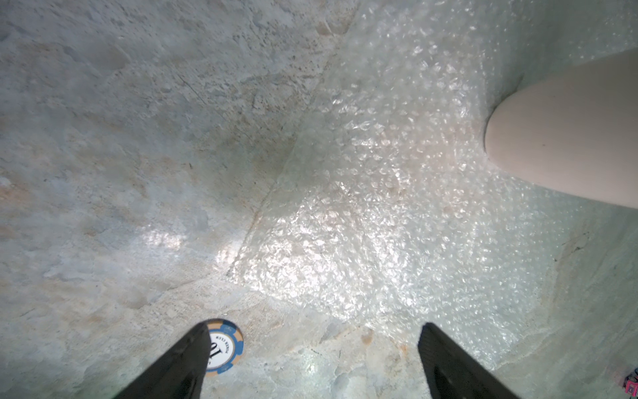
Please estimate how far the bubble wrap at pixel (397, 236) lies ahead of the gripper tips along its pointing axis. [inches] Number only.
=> 3.3
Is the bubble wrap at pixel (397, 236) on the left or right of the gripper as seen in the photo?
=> right
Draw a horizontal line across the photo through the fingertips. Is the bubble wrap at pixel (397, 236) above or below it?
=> above
